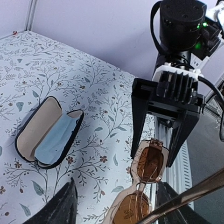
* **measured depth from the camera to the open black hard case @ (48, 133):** 30.3 centimeters
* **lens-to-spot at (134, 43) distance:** 65.3 centimeters
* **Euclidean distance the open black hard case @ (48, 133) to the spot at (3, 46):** 46.3 centimeters
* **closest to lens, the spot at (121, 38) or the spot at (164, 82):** the spot at (164, 82)
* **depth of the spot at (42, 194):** 22.9 centimeters
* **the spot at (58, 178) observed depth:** 26.4 centimeters
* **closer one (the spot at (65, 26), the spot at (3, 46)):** the spot at (3, 46)
